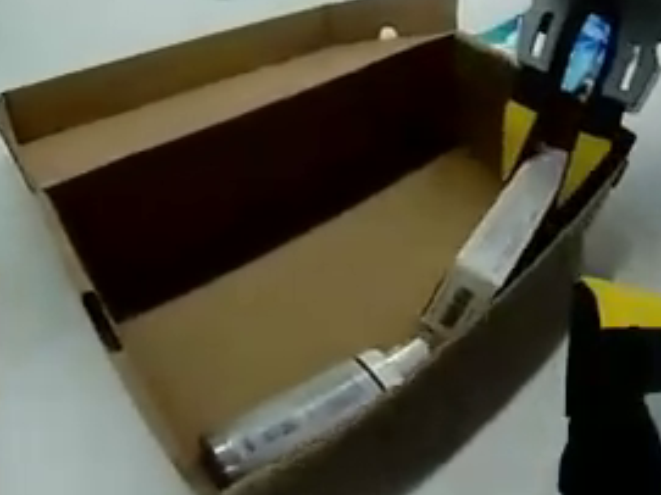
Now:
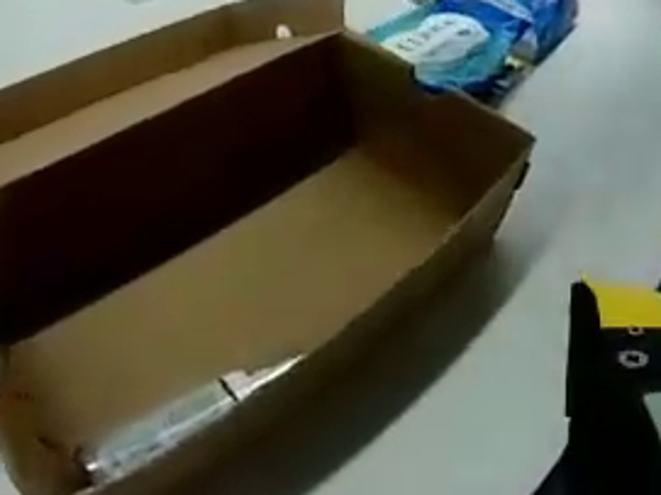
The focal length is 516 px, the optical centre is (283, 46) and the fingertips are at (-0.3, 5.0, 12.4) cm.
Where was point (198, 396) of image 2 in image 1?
[336, 373]
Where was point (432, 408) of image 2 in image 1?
[530, 403]
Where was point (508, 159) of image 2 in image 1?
[614, 159]
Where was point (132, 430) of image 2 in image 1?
[265, 410]
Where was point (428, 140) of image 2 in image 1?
[531, 144]
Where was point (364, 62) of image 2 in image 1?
[475, 64]
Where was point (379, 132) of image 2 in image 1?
[481, 134]
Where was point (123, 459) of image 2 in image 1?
[255, 440]
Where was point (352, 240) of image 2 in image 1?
[462, 235]
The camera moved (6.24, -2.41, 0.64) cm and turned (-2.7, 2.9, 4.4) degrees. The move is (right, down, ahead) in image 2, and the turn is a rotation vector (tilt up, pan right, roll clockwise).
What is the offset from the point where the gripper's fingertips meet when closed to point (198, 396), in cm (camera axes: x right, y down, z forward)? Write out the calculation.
Same point in image 1: (336, 373)
Lens distortion: too large to triangulate
Depth ≈ 19.5 cm
Right of the camera ≈ -3.9 cm
Down from the camera ≈ 16.1 cm
Offset = (right, down, depth) − fingertips = (-3.9, 16.1, 19.5) − (-0.3, 5.0, 12.4) = (-3.6, 11.1, 7.1) cm
If I closed now, would that point be between the fingertips? no
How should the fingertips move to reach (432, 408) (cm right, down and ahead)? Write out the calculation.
Same point in image 1: (530, 403)
Lens distortion: too large to triangulate
Depth ≈ 21.0 cm
Right of the camera ≈ 7.7 cm
Down from the camera ≈ 18.7 cm
Offset = (right, down, depth) − fingertips = (7.7, 18.7, 21.0) − (-0.3, 5.0, 12.4) = (8.0, 13.7, 8.6) cm
If I closed now, would that point be between the fingertips? no
